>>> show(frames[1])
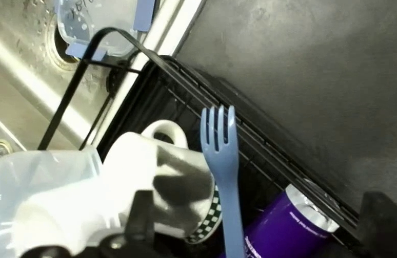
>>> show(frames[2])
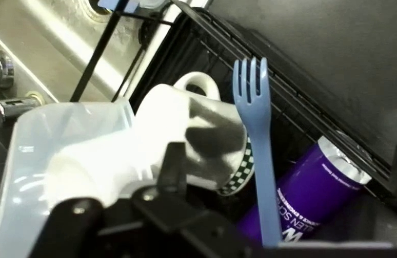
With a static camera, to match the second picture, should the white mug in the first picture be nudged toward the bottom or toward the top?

toward the top

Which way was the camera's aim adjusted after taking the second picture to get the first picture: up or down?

up

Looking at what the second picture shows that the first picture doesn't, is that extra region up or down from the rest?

down

